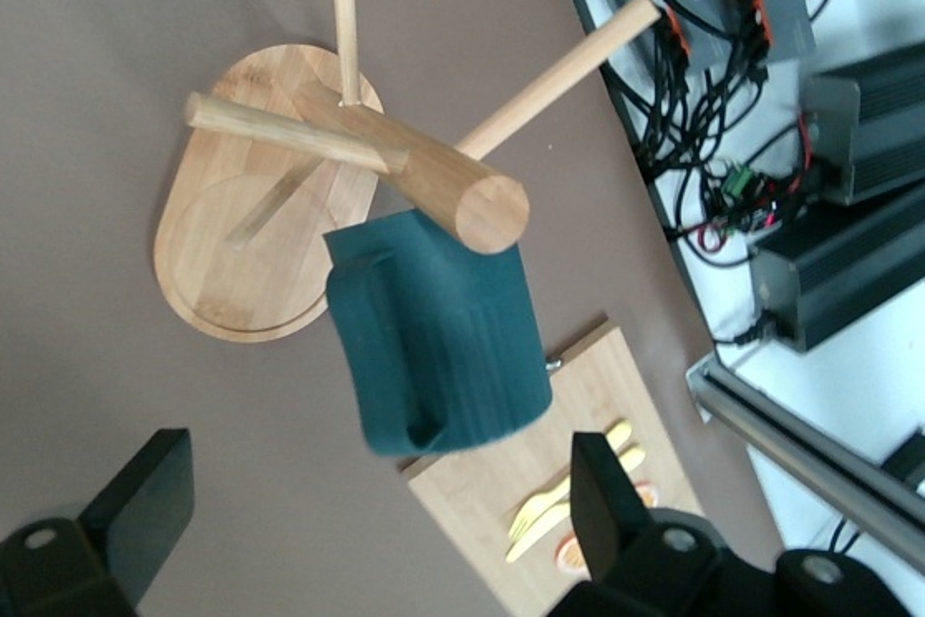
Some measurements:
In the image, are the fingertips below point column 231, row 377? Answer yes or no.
Yes.
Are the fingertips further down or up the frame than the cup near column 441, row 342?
In the frame, the fingertips appear further down.
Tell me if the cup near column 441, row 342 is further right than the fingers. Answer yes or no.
Yes.
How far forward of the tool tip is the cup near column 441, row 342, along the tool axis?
Estimated 79 millimeters.
